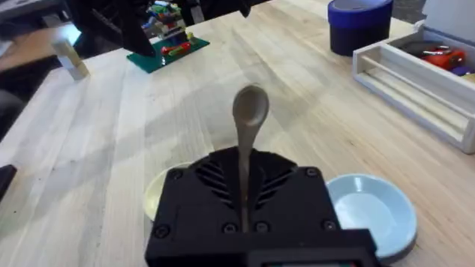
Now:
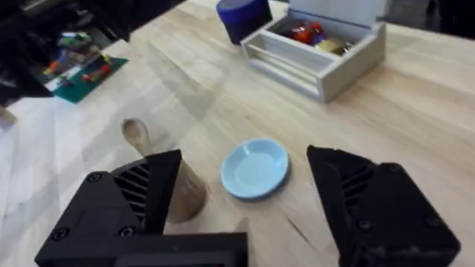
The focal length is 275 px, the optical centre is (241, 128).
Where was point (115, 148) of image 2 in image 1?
[181, 132]
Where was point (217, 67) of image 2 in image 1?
[312, 73]
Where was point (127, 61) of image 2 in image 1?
[208, 44]
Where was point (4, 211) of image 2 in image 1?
[54, 164]
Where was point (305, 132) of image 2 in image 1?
[436, 186]
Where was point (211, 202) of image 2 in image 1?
hidden
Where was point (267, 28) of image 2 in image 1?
[390, 43]
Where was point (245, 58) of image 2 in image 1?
[349, 71]
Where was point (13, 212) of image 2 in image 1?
[62, 167]
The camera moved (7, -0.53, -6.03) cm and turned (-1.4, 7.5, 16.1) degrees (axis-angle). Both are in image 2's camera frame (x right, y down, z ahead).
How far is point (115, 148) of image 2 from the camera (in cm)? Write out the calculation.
Match in image 1: (181, 132)
Lens distortion: small
Without the rotation = (181, 132) rotated by (1.4, -7.5, -16.1) degrees = (145, 148)
Disparity in x = 145 - 115 = 30 px
Pixels from centre = 145 - 241 = -96 px
Depth = (focal length · move right - pixels from centre · move ahead) / disparity = (275 · 7 - (-96) · (-6.03)) / 30 = (1925 - 578.88) / 30 = 1346.12 / 30 = 44.9 cm
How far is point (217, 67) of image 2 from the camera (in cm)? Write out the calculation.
Match in image 1: (312, 73)
Lens distortion: small
Without the rotation = (312, 73) rotated by (1.4, -7.5, -16.1) degrees = (257, 55)
Disparity in x = 257 - 217 = 40 px
Pixels from centre = 257 - 241 = 16 px
Depth = (focal length · move right - pixels from centre · move ahead) / disparity = (275 · 7 - 16 · (-6.03)) / 40 = (1925 - (-96.48)) / 40 = 2021.48 / 40 = 50.5 cm
